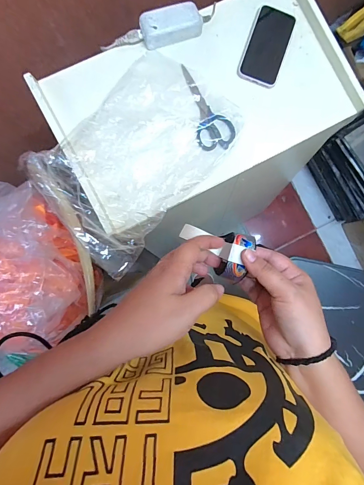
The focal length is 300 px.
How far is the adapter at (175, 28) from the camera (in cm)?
51.7
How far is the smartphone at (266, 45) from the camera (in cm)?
55.0
